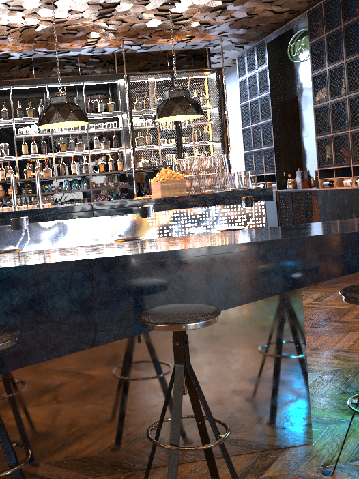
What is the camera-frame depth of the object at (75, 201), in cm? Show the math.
Edges: (64, 201), (89, 200)
Actual span parallel to the image plane ≈ 39.6 cm
Span in the image = √((89 - 64)² + (201 - 200)²) = 25 px
Focal length ≈ 610 px
Distance = focal length · actual span / span in the image = 610 · 39.6 / 25 = 966.2 cm
